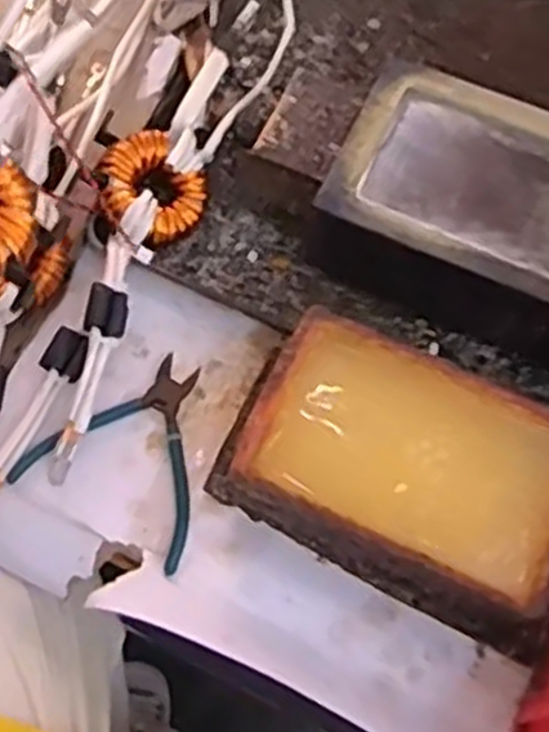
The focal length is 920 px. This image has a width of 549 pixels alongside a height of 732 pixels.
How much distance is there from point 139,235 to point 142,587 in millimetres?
243

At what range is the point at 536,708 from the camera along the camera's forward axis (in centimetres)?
55.8

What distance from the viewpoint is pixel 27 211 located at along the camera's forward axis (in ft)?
1.674

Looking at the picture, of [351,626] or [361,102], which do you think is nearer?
[351,626]

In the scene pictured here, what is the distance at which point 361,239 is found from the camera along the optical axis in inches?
27.33

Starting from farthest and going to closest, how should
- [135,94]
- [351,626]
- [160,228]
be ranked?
[135,94] > [160,228] > [351,626]

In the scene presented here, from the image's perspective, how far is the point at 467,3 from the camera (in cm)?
82.2

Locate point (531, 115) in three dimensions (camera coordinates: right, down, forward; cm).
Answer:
(17.4, -17.1, 69.1)

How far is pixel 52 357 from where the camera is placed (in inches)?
24.75

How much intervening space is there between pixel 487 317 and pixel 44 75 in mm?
320

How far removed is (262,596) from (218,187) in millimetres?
313

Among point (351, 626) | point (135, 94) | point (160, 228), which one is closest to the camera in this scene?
point (351, 626)

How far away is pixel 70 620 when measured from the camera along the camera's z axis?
0.617m

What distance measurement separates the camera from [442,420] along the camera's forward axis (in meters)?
0.581

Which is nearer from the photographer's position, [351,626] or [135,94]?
[351,626]

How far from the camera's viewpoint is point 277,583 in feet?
1.950

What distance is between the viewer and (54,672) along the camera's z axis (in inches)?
23.84

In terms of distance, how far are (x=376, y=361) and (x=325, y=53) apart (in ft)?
1.028

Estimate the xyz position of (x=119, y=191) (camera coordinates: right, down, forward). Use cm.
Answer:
(-10.9, -12.0, 64.3)

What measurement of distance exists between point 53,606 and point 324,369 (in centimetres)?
24.6

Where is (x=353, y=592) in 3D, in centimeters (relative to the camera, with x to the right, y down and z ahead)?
(5.0, 14.6, 59.5)

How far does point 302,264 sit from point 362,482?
0.199 metres
